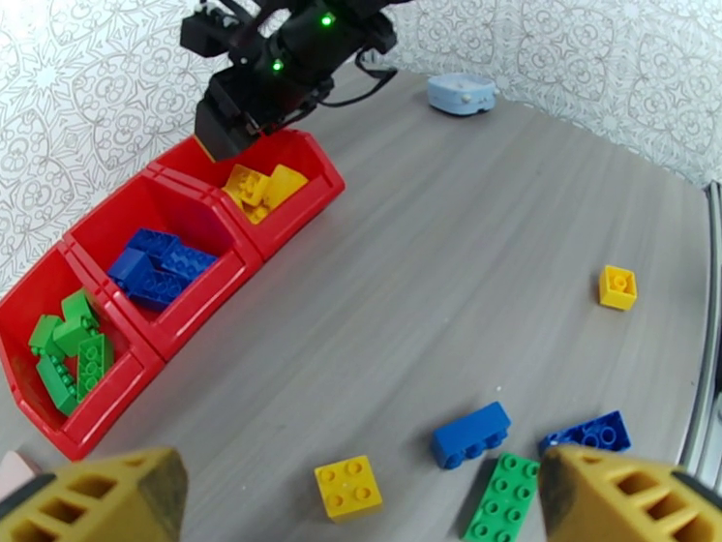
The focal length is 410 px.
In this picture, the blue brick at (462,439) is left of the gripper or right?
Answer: Right.
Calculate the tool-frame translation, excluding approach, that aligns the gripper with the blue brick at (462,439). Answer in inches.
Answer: Right 2.5 inches, then down 4.1 inches.
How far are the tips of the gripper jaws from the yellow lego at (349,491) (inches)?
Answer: 5.4 inches.
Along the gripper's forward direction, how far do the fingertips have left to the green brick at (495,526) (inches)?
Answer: 2.0 inches.
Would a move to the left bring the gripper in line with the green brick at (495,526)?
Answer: No.
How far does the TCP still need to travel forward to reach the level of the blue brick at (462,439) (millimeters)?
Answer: 99 millimeters.
